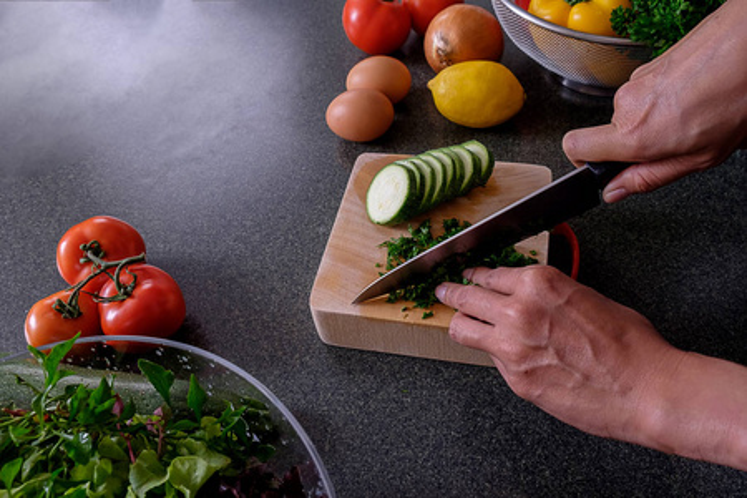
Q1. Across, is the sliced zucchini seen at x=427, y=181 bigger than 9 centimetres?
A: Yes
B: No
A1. B

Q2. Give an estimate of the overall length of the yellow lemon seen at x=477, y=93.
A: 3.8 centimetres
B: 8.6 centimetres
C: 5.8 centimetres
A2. B

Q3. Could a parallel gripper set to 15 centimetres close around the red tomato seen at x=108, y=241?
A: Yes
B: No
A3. A

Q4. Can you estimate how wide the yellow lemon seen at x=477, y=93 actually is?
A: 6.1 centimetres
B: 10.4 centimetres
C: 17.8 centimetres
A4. A

